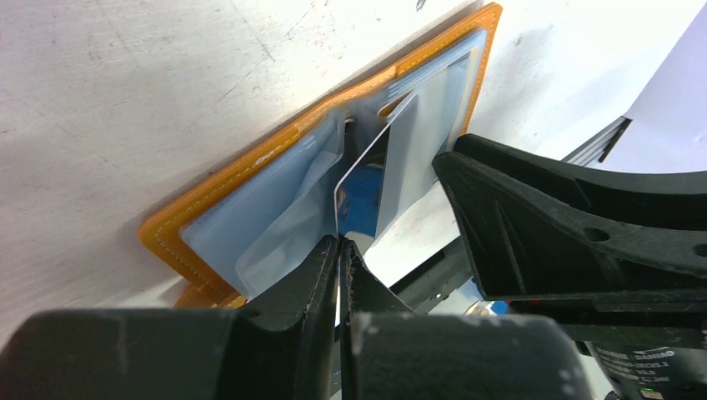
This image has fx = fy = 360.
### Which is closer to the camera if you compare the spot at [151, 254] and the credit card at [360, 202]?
The spot at [151, 254].

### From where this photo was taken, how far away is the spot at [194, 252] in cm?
12.1 cm.

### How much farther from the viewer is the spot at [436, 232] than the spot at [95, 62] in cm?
22.3 cm.

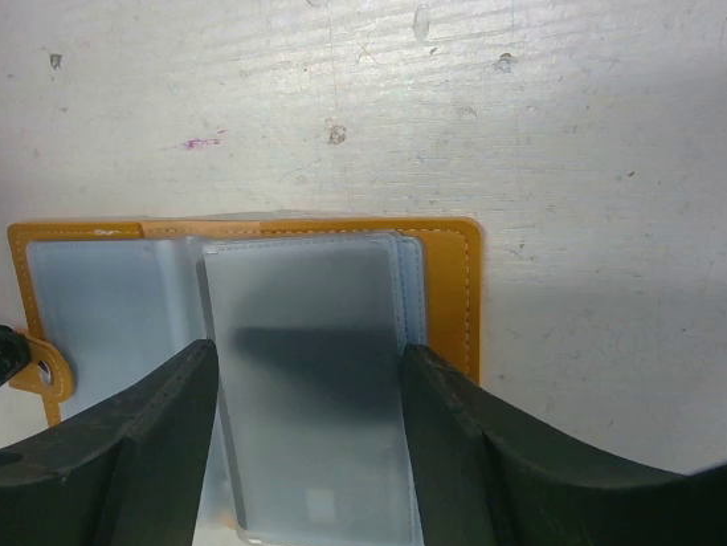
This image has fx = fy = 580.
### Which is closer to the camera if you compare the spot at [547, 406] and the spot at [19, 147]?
The spot at [547, 406].

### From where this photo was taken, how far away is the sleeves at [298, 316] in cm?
15.8 cm.

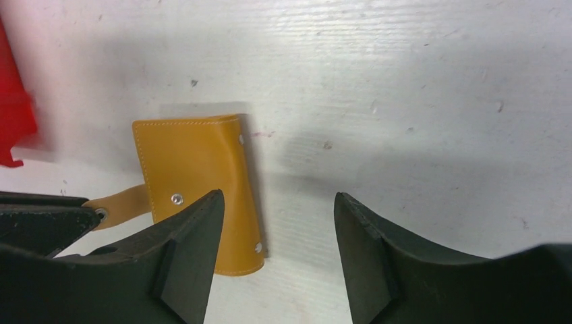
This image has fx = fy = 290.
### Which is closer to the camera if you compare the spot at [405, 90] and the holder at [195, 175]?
The spot at [405, 90].

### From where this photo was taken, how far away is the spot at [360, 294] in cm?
10.0 cm.

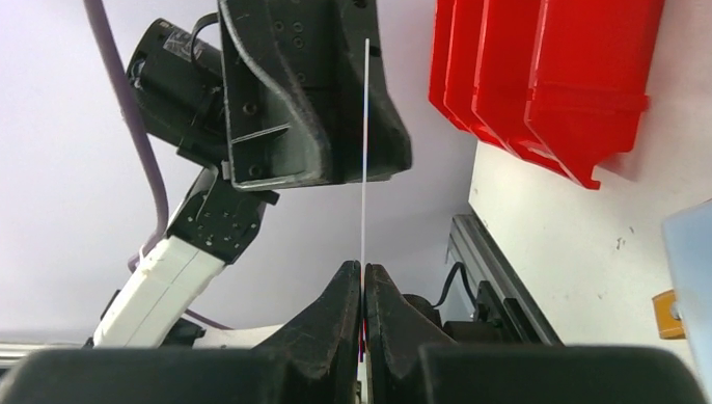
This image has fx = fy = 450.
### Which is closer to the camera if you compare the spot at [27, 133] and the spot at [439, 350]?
The spot at [439, 350].

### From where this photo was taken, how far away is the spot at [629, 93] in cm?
27.3 cm.

